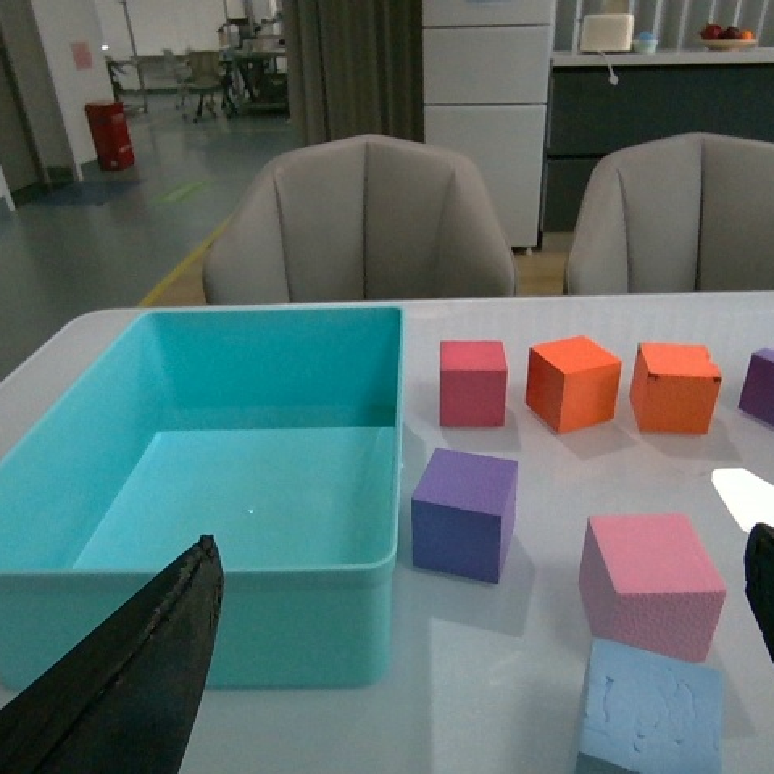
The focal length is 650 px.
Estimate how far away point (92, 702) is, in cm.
6.6
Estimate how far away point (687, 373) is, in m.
0.537
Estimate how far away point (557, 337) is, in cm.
75.4
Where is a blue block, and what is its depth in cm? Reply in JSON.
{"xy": [653, 708], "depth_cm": 27.6}
